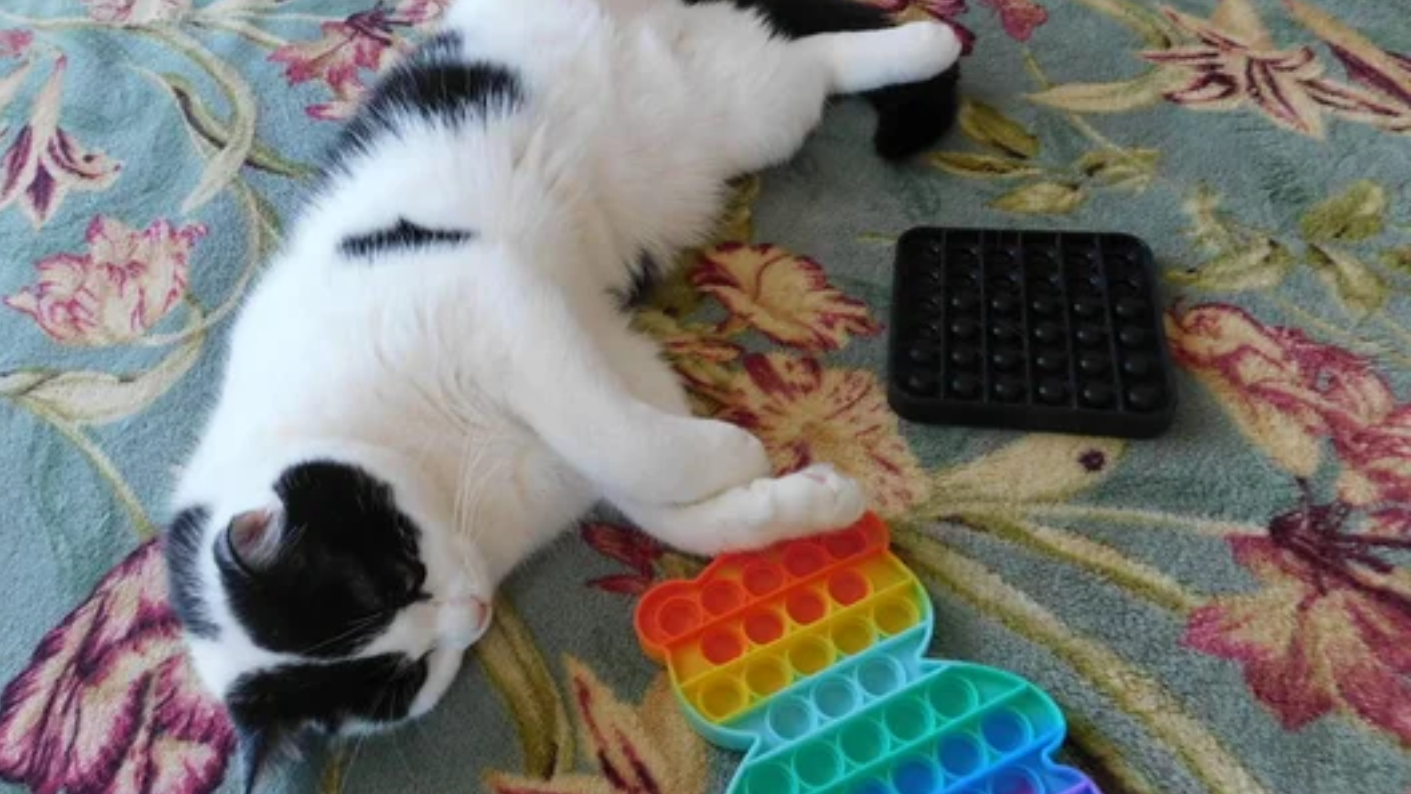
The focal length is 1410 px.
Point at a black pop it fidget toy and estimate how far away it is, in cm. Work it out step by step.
Pixel: (1030, 332)
Edges: (893, 311), (1169, 359)
Size in the image = √((1169 − 893)² + (359 − 311)²) = 280 px
Physical size ≈ 11.9 cm
Depth = focal length × physical size / size in the image = 1410 × 11.9 / 280 = 59.9 cm
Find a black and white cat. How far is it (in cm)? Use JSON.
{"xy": [498, 314], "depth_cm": 62.1}
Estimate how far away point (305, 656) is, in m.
0.567
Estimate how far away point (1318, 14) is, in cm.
74.0
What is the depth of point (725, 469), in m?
0.583
